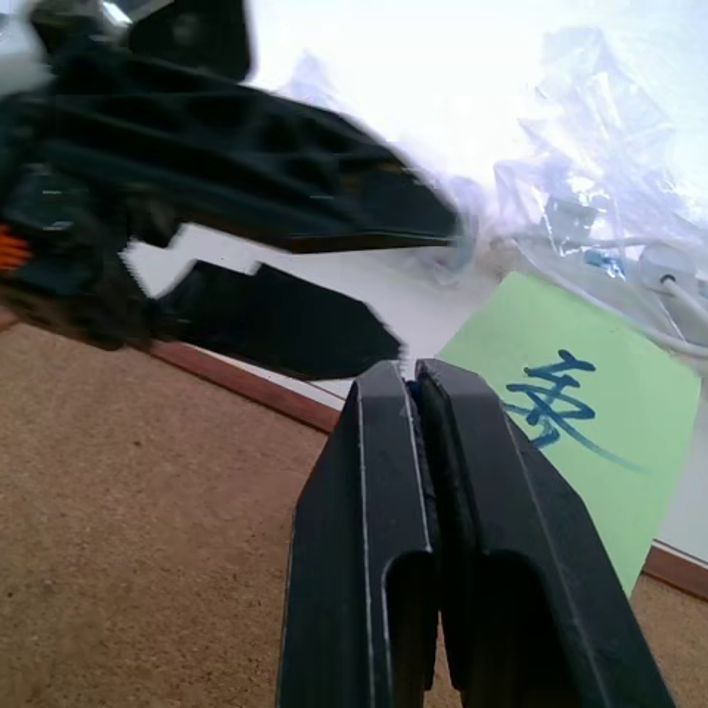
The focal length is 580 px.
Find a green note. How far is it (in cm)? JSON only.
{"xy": [586, 400], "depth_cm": 13.1}
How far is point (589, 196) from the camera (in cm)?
43.0
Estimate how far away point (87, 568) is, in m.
0.203
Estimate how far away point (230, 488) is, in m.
0.246
